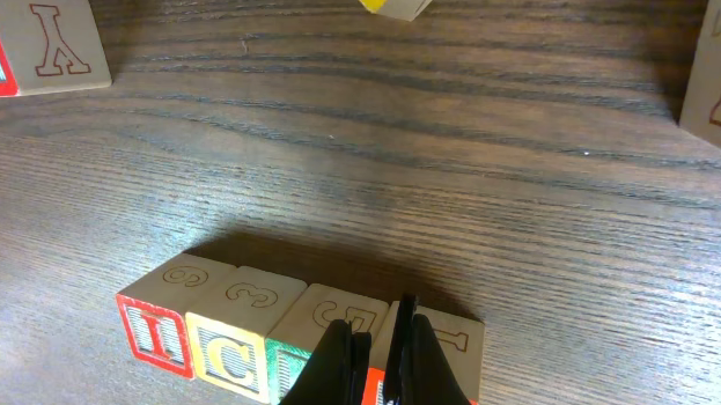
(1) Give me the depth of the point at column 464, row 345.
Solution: approximately 10.9 cm
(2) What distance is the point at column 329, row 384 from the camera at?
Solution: approximately 6.0 cm
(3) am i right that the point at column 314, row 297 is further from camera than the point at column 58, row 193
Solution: no
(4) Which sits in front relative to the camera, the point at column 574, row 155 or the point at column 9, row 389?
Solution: the point at column 574, row 155
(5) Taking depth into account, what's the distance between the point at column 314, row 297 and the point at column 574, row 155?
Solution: approximately 8.8 cm
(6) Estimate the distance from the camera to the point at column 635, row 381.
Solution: approximately 10.8 cm
